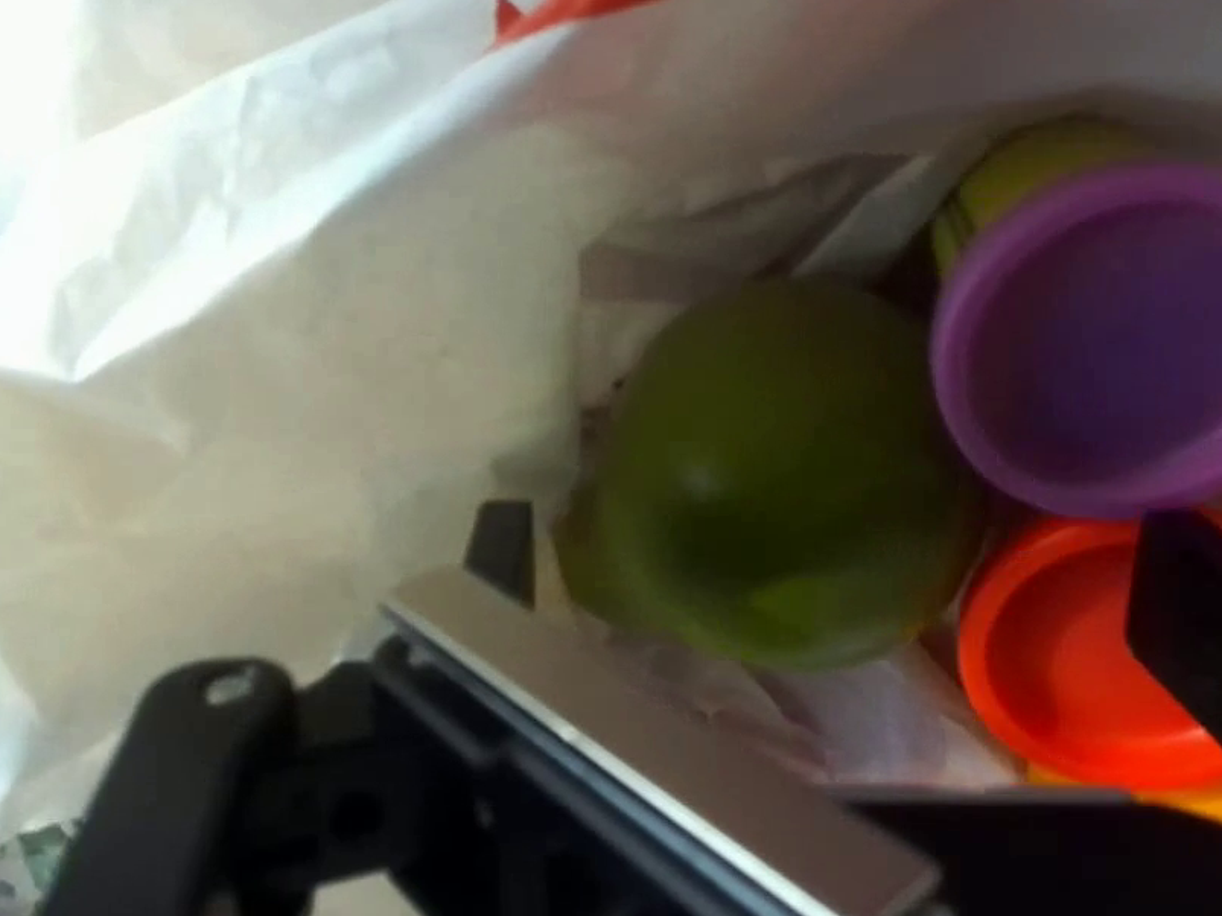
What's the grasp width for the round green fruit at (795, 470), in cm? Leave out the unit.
5.9

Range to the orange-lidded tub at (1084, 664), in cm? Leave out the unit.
17.3

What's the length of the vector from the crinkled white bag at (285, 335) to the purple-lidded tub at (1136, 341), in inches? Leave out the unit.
4.2

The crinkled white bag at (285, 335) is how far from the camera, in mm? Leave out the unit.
130

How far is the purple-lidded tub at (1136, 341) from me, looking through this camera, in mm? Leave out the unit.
143

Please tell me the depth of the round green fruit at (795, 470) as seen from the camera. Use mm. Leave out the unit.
158

